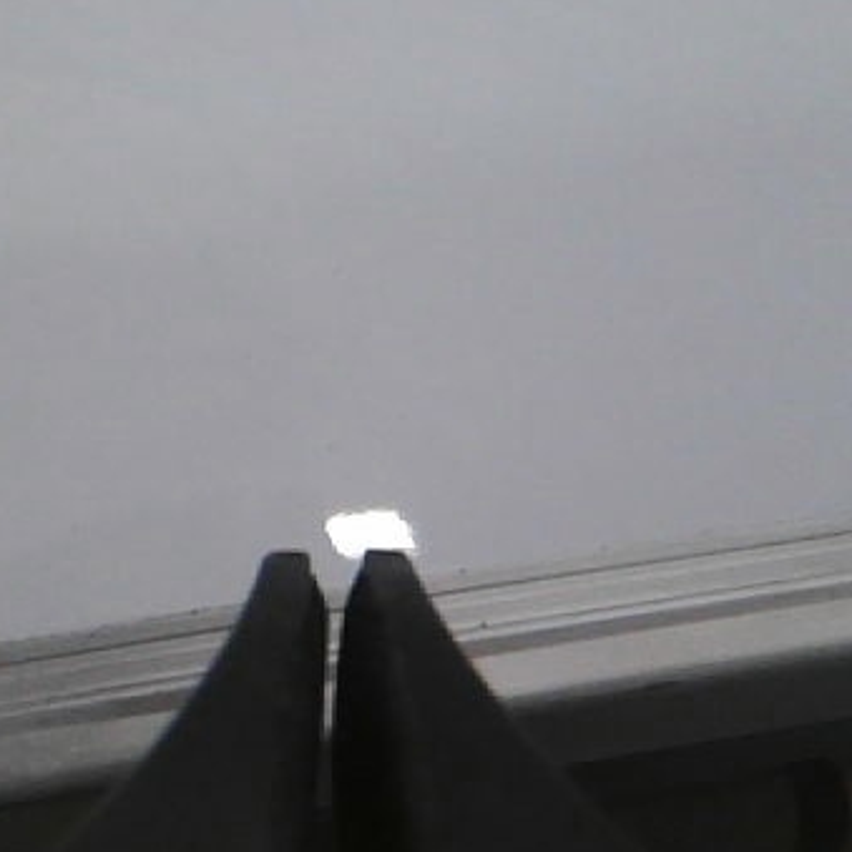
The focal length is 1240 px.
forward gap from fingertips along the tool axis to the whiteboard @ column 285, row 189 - 72 mm
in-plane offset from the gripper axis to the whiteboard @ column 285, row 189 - left by 5 mm, up by 24 mm
